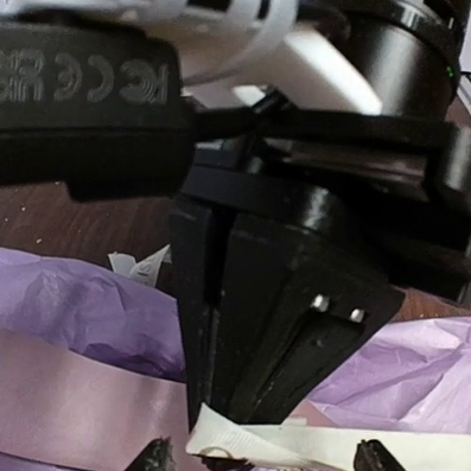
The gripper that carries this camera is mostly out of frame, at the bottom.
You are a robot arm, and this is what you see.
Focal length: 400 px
**Question:** What's the straight-line gap from fingertip to the purple paper at (425, 375) in inches? Leave out the unit.
**Answer:** 4.9

